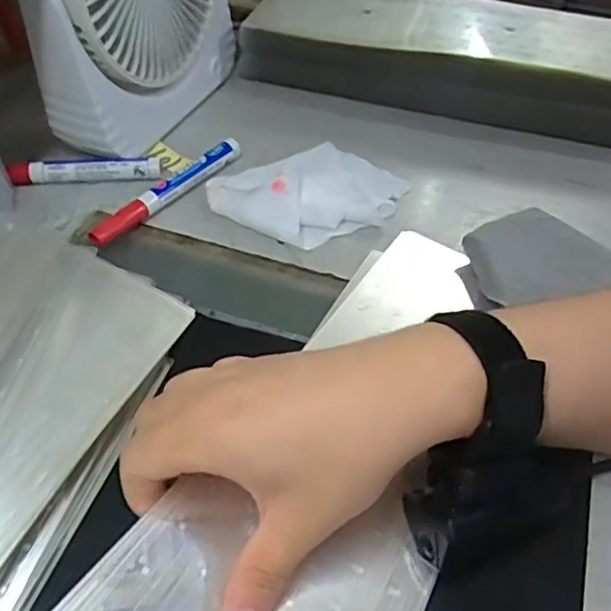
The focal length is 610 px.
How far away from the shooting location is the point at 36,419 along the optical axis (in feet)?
0.943

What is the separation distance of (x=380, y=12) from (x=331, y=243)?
26.3 cm

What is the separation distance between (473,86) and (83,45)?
30.3cm

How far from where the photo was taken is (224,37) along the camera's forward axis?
21.87 inches

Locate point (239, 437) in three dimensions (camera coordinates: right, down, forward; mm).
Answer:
(-25, 51, 234)

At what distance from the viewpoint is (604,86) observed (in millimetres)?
466

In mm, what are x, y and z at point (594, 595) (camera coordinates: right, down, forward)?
(124, 125, 264)

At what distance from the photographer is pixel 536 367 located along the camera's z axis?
0.241m

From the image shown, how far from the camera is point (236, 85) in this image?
574 millimetres

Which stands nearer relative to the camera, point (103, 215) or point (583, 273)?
point (583, 273)

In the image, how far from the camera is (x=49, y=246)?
1.140 feet

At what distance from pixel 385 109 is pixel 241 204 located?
0.191 m

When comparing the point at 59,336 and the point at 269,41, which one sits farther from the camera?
the point at 269,41

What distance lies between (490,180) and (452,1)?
0.193 m

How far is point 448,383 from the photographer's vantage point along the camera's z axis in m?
0.240

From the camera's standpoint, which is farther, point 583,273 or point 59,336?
point 583,273

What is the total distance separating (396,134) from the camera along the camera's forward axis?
0.521m

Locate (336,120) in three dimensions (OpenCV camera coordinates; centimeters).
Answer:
(2.7, -16.2, 53.6)

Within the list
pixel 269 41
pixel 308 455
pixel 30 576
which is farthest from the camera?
pixel 269 41

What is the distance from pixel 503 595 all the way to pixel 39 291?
268 mm

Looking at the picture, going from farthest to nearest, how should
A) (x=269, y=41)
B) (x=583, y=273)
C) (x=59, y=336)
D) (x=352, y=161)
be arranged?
1. (x=269, y=41)
2. (x=352, y=161)
3. (x=583, y=273)
4. (x=59, y=336)

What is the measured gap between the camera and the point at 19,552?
26.3 cm

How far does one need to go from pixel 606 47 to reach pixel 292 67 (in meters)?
0.262
